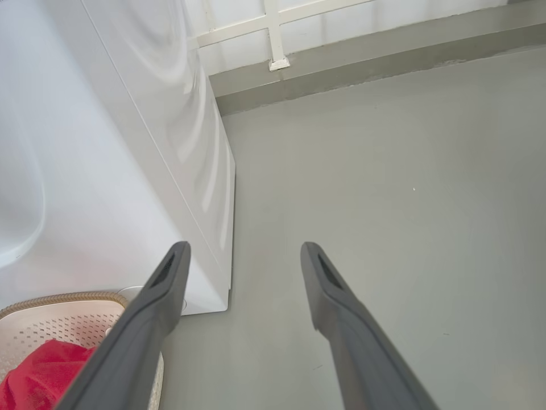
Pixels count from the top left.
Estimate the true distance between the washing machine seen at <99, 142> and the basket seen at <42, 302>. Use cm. 32.7cm
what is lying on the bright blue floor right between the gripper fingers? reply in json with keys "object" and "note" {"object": null, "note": "the floor is grey, not bright blue, and there's no object lying between the fingers"}
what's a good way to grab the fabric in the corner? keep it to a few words pinch a raised fold from above
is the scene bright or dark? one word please bright
